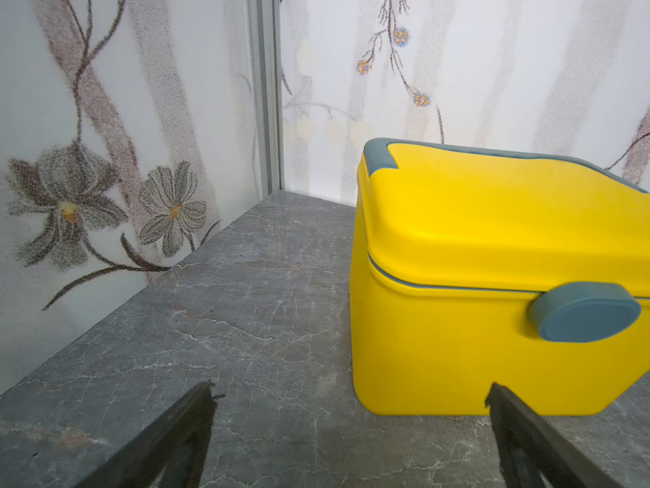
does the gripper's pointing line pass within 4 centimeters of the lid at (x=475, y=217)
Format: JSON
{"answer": false}
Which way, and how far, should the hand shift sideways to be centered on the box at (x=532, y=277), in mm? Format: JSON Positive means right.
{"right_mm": 84}
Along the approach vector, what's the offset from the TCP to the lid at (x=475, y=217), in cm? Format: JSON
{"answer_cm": 6.0}
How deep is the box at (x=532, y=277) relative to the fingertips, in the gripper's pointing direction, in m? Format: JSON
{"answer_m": 0.043}
